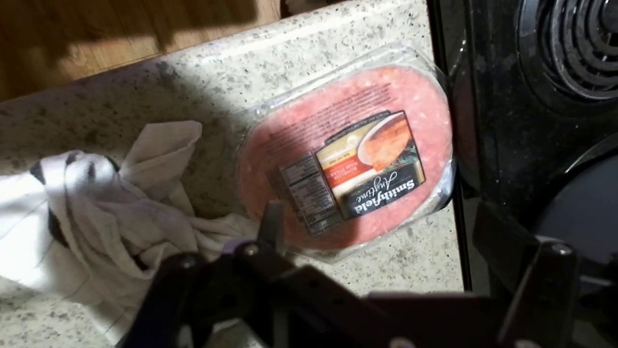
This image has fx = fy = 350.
Tell me how far it is between the Smithfield meat package at pixel (345, 157) and the crumpled cloth at pixel (106, 208). Measure in mm. A rough figure will do.
202
When you look at this picture and think about how far things are from the camera, which would you say is nearer, the Smithfield meat package at pixel (345, 157) or the crumpled cloth at pixel (106, 208)?
crumpled cloth
Can you estimate how wide the Smithfield meat package at pixel (345, 157) actually is in mm? A rough figure will do.
220
